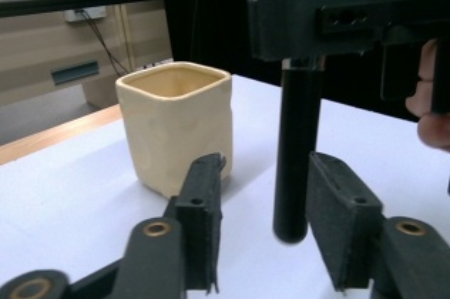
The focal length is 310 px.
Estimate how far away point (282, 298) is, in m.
0.215
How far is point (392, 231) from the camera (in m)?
0.067
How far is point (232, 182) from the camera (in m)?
0.327
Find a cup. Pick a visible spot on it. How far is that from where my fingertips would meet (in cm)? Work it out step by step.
Where the fingertips would meet: pixel (260, 181), depth ~ 11.4 cm
Cup: pixel (171, 107), depth ~ 23.5 cm
Ahead = object depth - fingertip depth = 23.5 - 11.4 = 12.1 cm
Right of the fingertips ~ -5.7 cm
Down from the fingertips ~ -4.8 cm
Total distance = sqrt(ahead**2 + right**2 + down**2) = sqrt(12.1**2 + (-5.7)**2 + (-4.8)**2) = 14.2 cm
